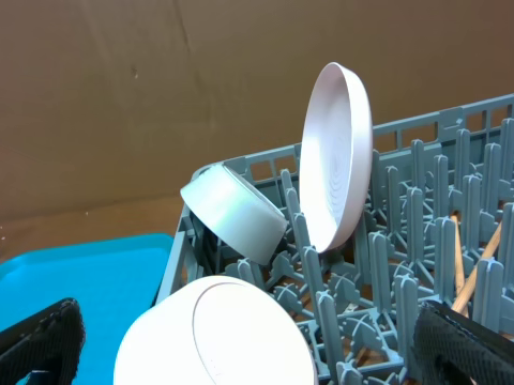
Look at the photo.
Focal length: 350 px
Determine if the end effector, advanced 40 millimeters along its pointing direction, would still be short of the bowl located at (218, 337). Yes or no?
yes
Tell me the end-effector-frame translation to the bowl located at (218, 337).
It's 15 millimeters to the left, 74 millimeters down and 61 millimeters forward in the gripper's frame.
